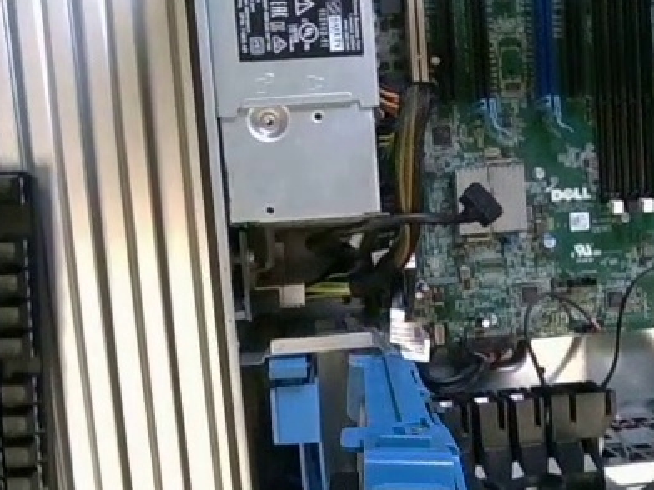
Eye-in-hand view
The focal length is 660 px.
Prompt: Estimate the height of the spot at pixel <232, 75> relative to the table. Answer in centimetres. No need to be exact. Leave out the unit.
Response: 17

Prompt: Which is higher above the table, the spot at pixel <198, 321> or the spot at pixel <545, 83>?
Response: spot at pixel <545, 83>

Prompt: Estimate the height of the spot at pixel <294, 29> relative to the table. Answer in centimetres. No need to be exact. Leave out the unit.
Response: 17

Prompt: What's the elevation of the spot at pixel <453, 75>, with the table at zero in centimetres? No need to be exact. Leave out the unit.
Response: 2

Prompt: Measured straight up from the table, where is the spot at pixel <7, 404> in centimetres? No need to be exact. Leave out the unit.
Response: 4

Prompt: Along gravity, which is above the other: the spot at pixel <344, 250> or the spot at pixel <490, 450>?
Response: spot at pixel <490, 450>

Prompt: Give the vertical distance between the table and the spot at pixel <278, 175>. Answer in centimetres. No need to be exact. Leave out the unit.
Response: 16

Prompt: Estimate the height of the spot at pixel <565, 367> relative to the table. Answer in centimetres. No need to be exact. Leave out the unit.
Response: 0

